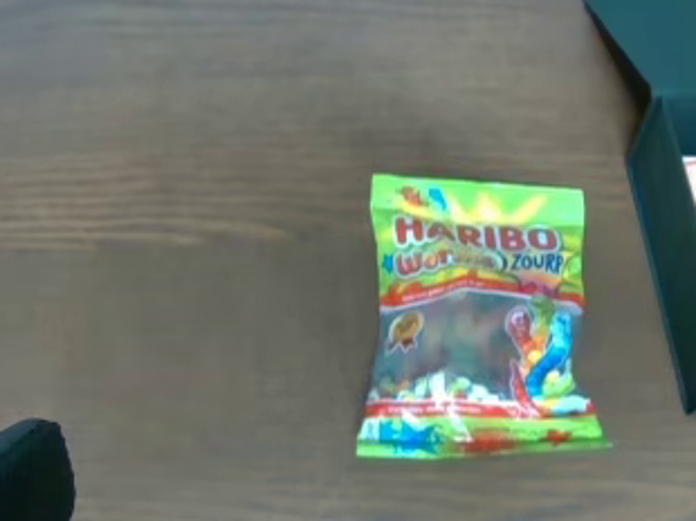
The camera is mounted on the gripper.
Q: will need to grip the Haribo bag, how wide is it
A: 12.2 centimetres
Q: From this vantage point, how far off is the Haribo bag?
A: 41.3 centimetres
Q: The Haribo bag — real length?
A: 17.3 centimetres
